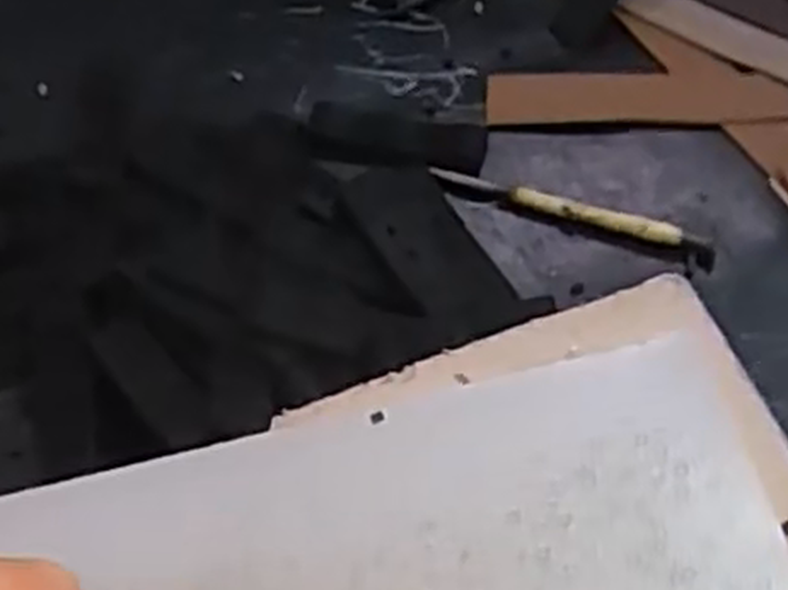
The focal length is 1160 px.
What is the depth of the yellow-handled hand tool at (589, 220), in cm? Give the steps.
Edge pixels: (431, 167), (714, 256)
True span across the view ≈ 9.5 cm
Span in pixels = √((714 - 431)² + (256 - 167)²) = 297 px
Depth = focal length × true span / span in pixels = 1160 × 9.5 / 297 = 37.1 cm
